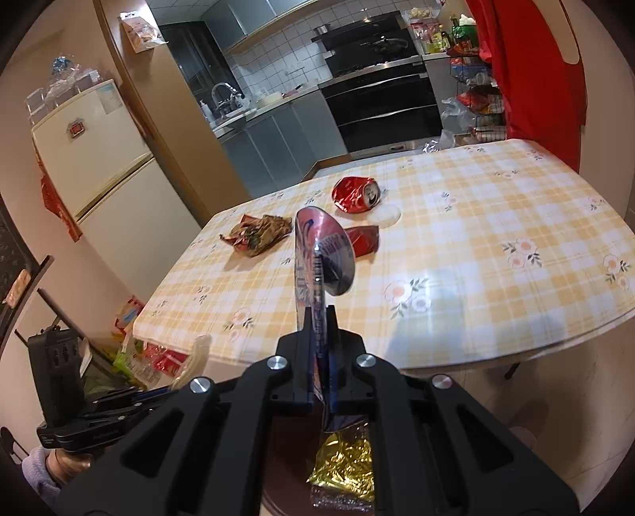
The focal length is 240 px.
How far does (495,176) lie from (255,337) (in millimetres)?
571

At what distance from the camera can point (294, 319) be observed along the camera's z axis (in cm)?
35.9

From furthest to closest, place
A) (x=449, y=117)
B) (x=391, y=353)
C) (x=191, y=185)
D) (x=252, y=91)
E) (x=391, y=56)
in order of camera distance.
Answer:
(x=252, y=91) > (x=391, y=56) > (x=449, y=117) > (x=191, y=185) > (x=391, y=353)

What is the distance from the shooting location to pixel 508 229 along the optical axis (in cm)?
30.1

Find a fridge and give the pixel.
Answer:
[99,158]

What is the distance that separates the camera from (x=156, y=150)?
0.89 metres

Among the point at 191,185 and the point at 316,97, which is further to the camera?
the point at 316,97

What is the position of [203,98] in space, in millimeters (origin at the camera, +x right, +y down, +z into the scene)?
(-1106, -1513, 1820)

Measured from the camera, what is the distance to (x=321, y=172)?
7.340 ft

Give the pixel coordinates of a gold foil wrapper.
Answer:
(349, 468)

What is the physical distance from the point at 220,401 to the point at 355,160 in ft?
7.62

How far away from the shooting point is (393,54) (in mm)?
1451

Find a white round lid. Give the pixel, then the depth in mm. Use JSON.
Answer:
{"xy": [382, 214], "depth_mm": 470}

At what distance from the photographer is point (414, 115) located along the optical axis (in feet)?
5.49

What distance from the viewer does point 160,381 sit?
102.2cm

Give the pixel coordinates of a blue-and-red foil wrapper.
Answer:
[321, 254]

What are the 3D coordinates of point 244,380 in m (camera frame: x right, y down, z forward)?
(-0.024, 0.041, 0.068)

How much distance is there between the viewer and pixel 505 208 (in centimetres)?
33.5

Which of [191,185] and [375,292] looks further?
[191,185]

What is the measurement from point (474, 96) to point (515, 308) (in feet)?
4.61

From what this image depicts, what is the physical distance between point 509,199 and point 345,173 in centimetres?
47.2
